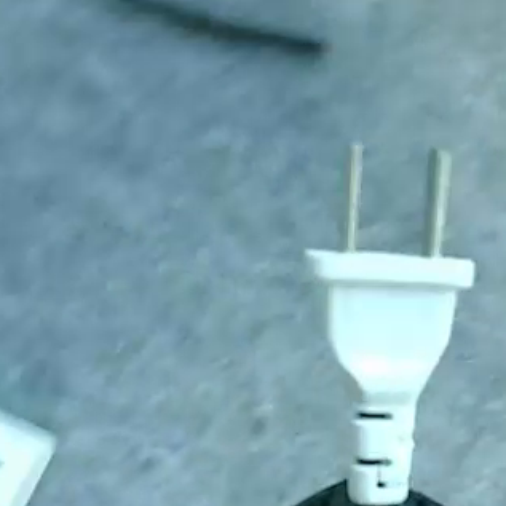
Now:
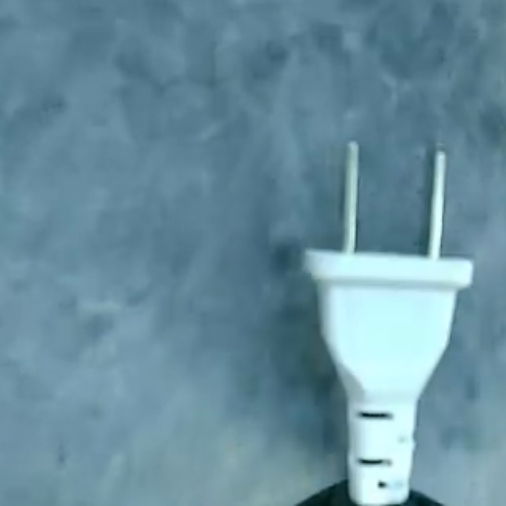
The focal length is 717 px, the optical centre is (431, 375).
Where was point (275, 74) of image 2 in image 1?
[262, 330]
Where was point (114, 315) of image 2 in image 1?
[160, 458]
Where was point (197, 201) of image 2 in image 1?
[215, 395]
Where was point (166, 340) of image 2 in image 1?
[190, 472]
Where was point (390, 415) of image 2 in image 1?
moved
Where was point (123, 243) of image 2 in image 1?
[171, 417]
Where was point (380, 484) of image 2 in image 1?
moved
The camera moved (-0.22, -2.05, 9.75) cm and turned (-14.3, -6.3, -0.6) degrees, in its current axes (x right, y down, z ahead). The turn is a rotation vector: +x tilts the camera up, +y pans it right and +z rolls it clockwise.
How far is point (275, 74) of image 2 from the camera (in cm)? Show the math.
Same point in image 1: (262, 330)
Lens distortion: small
With the camera's turn undone = (262, 330) rotated by (14.3, 6.3, 0.6) degrees = (339, 145)
Parallax in y = 145 - 74 = 71 px
Pixels from centre = 145 - 375 = -230 px
Depth = (focal length × move down - pixels from centre × move ahead) / parallax = (717 × (-2.05) - (-230) × 9.75) / 71 = (-1469.85 - (-2242.5)) / 71 = 772.65 / 71 = 10.9 cm
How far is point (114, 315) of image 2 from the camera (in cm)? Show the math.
Same point in image 1: (160, 458)
Lens distortion: small
With the camera's turn undone = (160, 458) rotated by (14.3, 6.3, 0.6) degrees = (247, 276)
Parallax in x = 247 - 114 = 133 px
Pixels from centre = 247 - 431 = -184 px
Depth = (focal length × move right - pixels from centre × move ahead) / parallax = (717 × (-0.22) - (-184) × 9.75) / 133 = (-157.74 - (-1794)) / 133 = 1636.26 / 133 = 12.3 cm
